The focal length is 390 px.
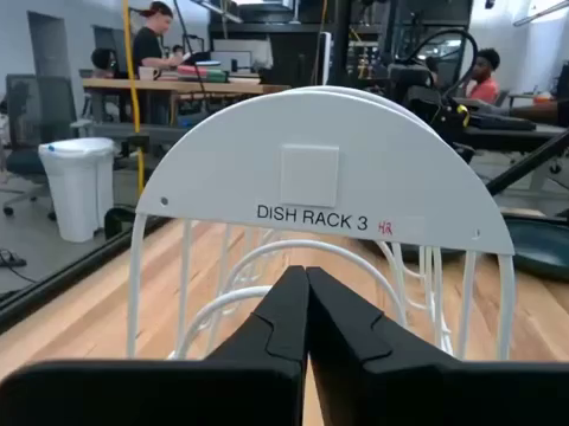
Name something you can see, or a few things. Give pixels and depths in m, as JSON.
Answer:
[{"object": "rack", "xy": [307, 188], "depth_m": 0.142}]

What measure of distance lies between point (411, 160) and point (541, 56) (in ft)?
16.32

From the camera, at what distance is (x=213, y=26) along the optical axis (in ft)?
12.74

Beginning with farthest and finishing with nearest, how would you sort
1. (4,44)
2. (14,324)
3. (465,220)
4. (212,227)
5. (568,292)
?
(4,44), (212,227), (568,292), (14,324), (465,220)

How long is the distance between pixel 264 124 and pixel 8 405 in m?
0.12

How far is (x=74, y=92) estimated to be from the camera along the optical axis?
3.30 meters

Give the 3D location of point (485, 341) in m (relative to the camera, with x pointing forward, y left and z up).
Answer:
(0.389, -0.203, -0.130)

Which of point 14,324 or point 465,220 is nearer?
point 465,220

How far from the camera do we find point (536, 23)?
13.082 feet

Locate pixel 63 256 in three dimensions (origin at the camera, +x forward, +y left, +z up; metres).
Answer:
(2.412, 1.419, -0.278)

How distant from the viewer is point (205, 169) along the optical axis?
14.7 cm

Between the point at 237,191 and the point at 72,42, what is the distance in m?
5.61

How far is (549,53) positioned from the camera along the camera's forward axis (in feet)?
13.12

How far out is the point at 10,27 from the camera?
4331 mm

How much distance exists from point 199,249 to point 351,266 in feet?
0.76

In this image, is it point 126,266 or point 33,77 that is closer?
point 126,266

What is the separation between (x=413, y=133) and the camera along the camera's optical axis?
0.14 meters

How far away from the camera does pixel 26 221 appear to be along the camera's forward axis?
2928 mm
